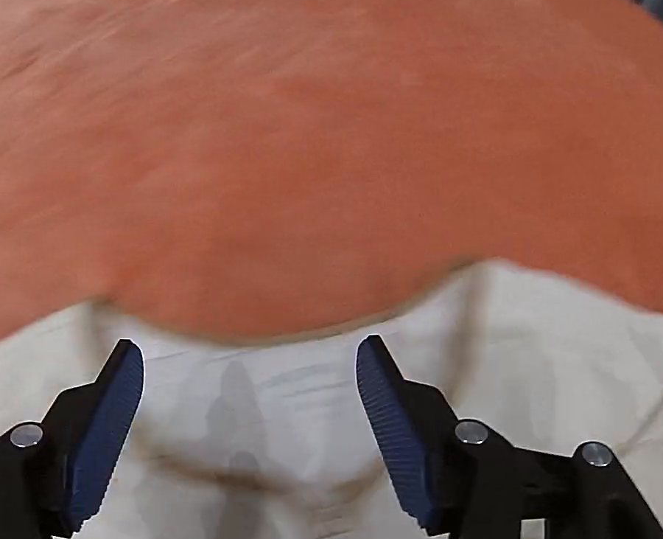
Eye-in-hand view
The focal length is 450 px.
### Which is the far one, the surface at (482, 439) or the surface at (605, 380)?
surface at (605, 380)

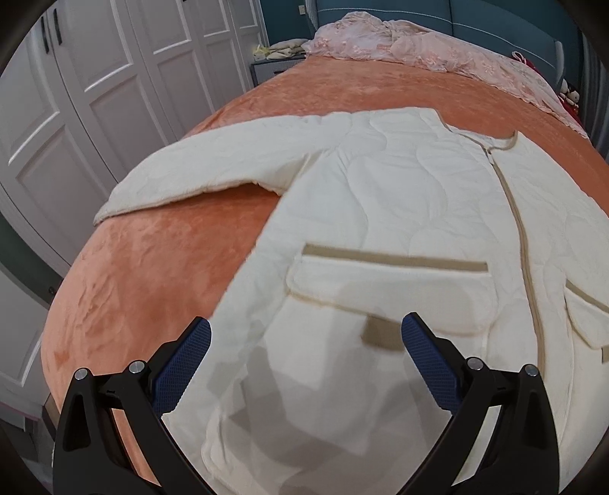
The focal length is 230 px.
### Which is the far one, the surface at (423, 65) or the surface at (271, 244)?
surface at (423, 65)

